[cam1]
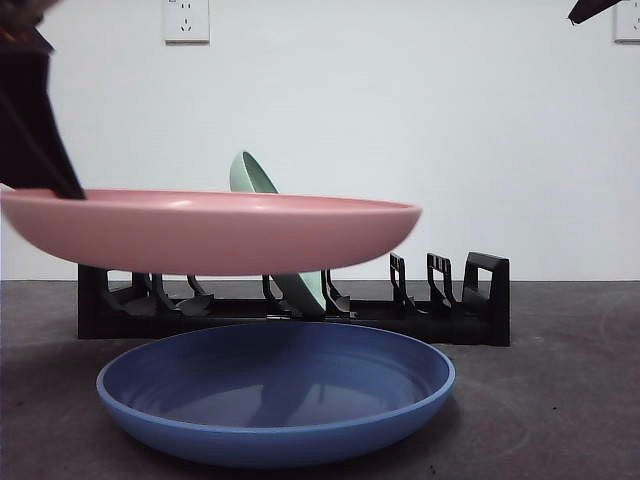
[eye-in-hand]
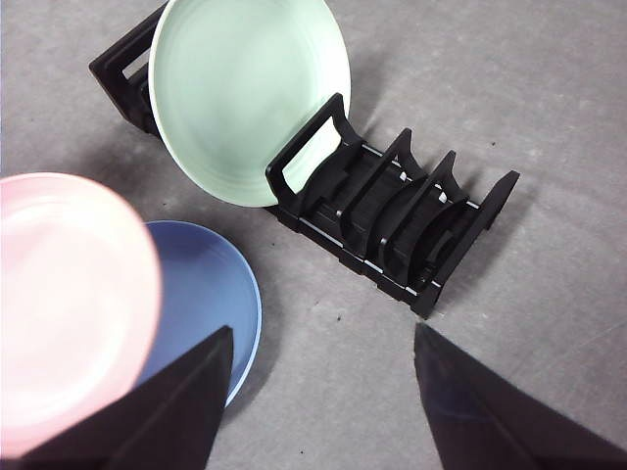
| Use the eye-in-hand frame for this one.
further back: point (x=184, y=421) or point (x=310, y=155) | point (x=310, y=155) |
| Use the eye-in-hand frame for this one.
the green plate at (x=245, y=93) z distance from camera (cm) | 39.7 |
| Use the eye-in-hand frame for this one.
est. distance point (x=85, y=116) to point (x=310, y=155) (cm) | 27.7 |
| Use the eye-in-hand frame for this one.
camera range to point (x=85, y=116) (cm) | 51.5 |
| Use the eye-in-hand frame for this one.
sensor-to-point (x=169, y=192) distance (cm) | 45.9 |
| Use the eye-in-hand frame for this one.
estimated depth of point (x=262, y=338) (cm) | 38.3 |
